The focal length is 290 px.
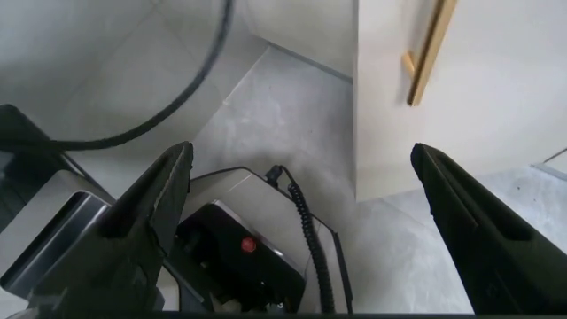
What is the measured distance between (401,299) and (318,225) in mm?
254

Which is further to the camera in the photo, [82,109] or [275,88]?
[275,88]

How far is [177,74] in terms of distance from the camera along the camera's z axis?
0.752 metres

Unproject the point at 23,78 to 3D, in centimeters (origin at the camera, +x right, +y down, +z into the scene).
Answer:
(-47.8, -15.0, 52.4)

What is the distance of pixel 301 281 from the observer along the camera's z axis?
1.997 ft

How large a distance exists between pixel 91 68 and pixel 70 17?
0.344ft

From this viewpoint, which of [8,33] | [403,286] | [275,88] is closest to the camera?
[8,33]

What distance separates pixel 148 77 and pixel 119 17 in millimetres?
149

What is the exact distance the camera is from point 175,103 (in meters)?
0.812

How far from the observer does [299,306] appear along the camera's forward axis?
589 millimetres

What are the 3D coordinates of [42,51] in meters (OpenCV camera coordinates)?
(-0.439, -0.197, 0.520)

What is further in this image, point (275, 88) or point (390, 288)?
point (275, 88)

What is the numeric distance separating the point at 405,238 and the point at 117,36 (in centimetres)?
77.9

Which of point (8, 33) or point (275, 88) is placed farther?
point (275, 88)

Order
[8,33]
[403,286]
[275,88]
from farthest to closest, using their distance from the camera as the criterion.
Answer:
[275,88]
[403,286]
[8,33]

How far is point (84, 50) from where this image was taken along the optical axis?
0.566 meters

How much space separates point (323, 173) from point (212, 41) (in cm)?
46.6

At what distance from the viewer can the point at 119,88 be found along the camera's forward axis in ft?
2.171

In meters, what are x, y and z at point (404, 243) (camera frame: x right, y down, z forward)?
(0.284, 0.197, 0.685)

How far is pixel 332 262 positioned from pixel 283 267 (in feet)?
0.349

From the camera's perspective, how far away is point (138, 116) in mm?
749

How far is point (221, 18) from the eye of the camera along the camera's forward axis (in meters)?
0.749

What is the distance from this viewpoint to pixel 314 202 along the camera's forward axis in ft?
2.582
